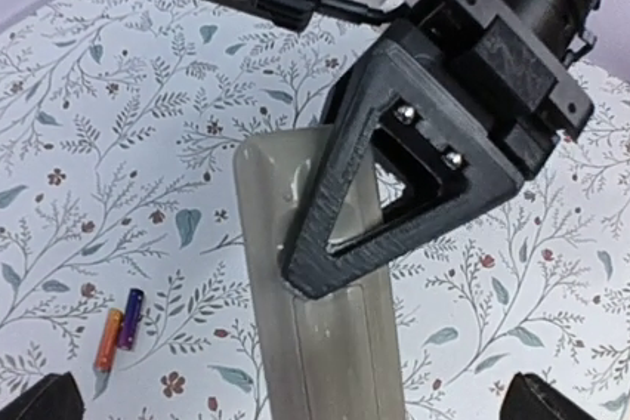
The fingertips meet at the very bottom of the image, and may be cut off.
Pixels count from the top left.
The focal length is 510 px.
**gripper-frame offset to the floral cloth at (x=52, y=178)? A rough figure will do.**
Left: 20 cm, down: 10 cm and forward: 29 cm.

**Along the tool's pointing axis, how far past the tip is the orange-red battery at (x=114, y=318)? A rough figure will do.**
Approx. 18 cm.

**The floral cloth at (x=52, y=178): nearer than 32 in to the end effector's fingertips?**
Yes.

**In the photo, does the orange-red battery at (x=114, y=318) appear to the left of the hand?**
Yes.

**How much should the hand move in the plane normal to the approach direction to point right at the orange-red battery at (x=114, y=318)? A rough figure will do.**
Left: 12 cm and down: 15 cm.

